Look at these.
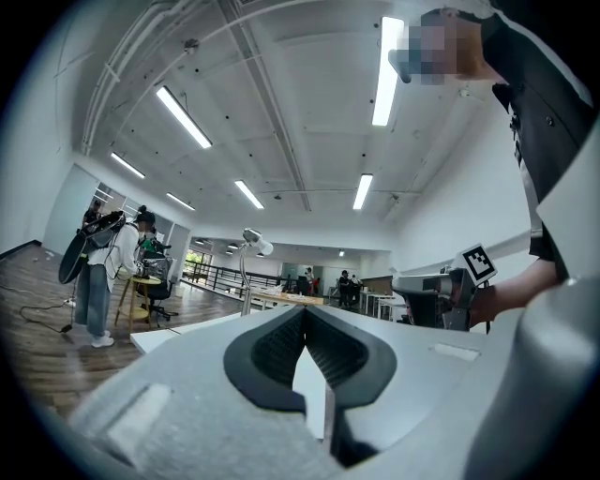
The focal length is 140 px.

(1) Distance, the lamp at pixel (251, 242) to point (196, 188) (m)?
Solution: 5.95 m
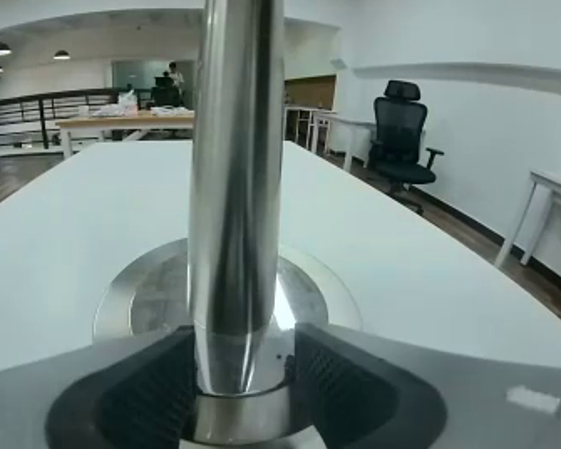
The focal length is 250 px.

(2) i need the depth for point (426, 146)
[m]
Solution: 2.74 m
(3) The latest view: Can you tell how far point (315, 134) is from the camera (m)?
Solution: 3.37 m
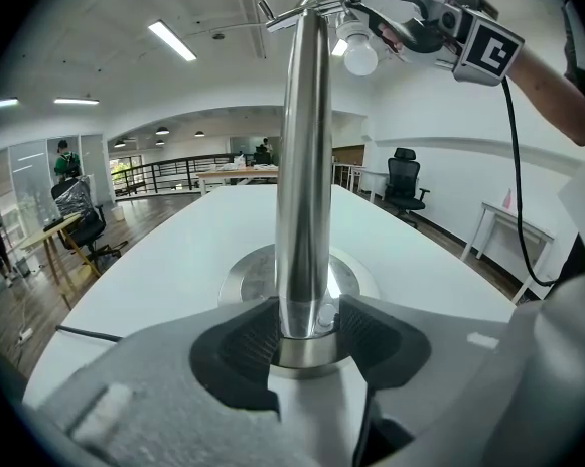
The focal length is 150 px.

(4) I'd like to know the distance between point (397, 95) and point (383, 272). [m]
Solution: 4.03 m
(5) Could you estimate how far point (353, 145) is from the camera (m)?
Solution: 4.12 m
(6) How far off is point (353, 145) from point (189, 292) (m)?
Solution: 5.31 m
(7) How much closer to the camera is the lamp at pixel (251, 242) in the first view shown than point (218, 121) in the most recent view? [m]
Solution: 3.48 m
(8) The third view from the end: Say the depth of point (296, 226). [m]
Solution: 4.81 m
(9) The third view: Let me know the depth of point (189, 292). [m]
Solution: 0.17 m
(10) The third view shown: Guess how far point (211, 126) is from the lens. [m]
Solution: 4.05 m
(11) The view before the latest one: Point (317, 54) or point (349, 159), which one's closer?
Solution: point (349, 159)
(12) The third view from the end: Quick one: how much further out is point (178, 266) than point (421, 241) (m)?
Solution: 1.96 m
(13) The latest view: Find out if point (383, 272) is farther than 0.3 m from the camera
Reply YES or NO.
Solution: NO
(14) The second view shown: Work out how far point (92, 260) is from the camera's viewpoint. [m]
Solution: 0.20 m
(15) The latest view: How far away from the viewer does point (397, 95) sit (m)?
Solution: 2.00 m
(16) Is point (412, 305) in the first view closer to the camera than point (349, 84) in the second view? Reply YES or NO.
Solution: YES
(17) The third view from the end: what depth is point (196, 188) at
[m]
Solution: 4.60 m
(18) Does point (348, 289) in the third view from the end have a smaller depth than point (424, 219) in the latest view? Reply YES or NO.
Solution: NO
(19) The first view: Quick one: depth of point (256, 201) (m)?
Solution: 3.48 m
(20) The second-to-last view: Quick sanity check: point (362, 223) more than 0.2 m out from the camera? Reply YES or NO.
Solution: YES
